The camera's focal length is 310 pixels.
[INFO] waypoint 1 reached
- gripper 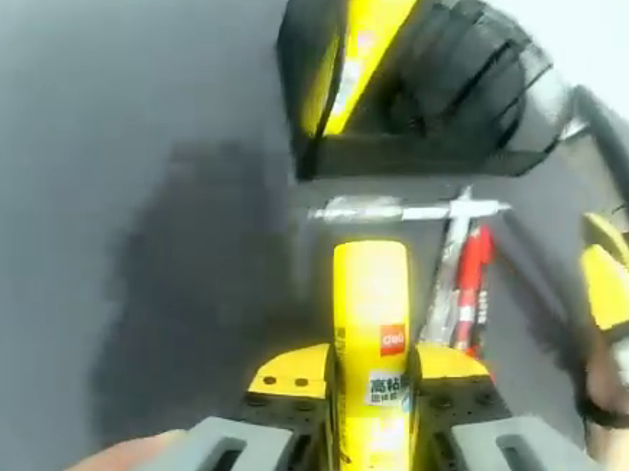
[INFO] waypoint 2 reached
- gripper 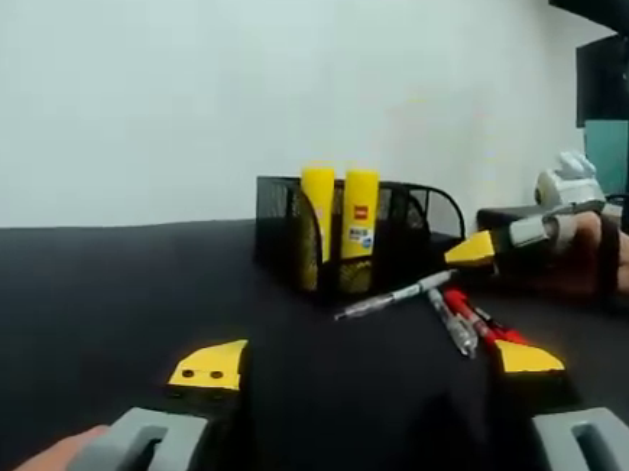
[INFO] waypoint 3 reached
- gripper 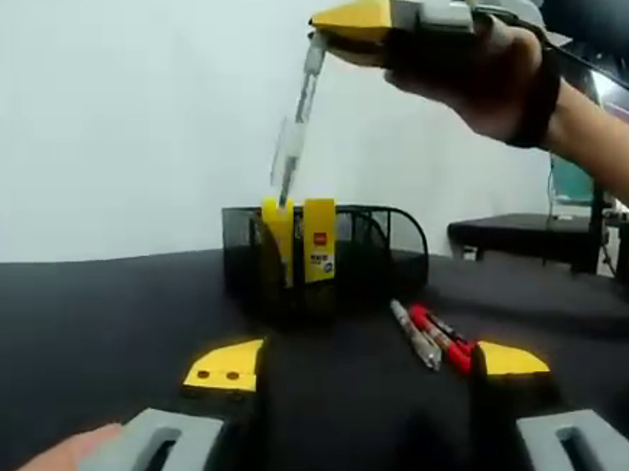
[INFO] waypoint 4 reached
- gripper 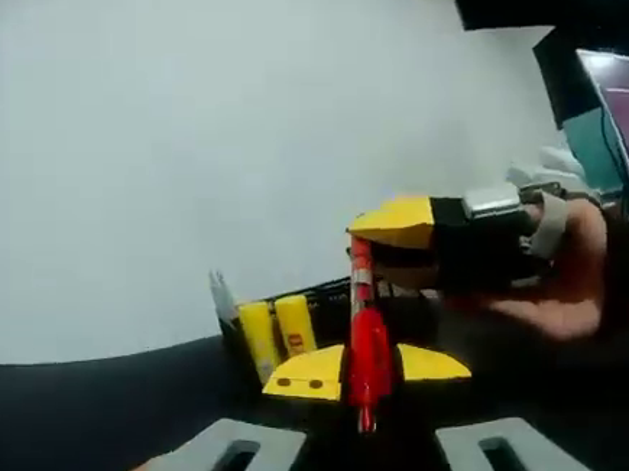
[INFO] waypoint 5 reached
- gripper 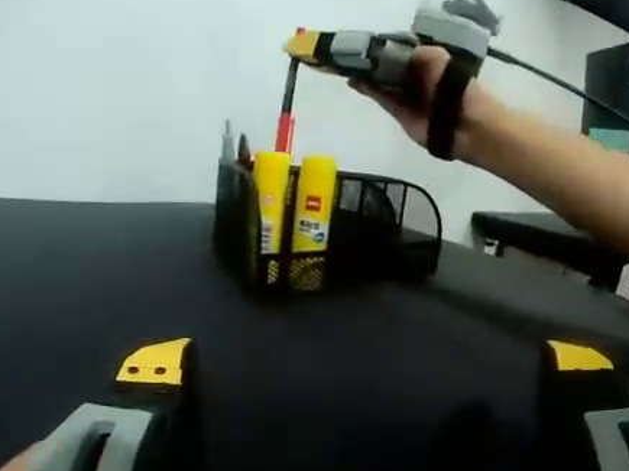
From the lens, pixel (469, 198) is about 39.1 inches away.
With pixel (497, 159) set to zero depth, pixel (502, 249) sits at 34.1 inches.
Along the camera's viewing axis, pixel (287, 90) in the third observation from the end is 25.9 inches out.
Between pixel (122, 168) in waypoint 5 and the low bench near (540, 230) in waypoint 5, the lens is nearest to pixel (122, 168) in waypoint 5.
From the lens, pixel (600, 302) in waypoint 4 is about 4.6 inches away.
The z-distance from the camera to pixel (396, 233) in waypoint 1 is 6.9 inches.
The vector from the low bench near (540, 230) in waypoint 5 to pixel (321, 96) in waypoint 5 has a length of 34.4 inches.
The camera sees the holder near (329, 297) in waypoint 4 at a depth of 14.3 inches.
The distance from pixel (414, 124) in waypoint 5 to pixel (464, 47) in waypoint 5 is 3.2 inches.
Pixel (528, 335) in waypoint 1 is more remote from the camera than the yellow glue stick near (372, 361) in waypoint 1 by 2.8 inches.
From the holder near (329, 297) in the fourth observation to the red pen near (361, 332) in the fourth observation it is 9.5 inches.
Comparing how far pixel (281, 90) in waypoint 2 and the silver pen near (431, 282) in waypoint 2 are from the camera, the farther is pixel (281, 90) in waypoint 2.
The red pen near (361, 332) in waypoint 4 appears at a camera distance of 4.9 inches.
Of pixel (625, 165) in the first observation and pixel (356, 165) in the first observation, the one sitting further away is pixel (625, 165) in the first observation.
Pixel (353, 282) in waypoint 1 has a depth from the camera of 4.2 inches.
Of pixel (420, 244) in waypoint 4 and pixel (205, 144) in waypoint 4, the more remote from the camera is pixel (205, 144) in waypoint 4.
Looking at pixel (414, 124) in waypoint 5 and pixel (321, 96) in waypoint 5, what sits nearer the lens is pixel (414, 124) in waypoint 5.
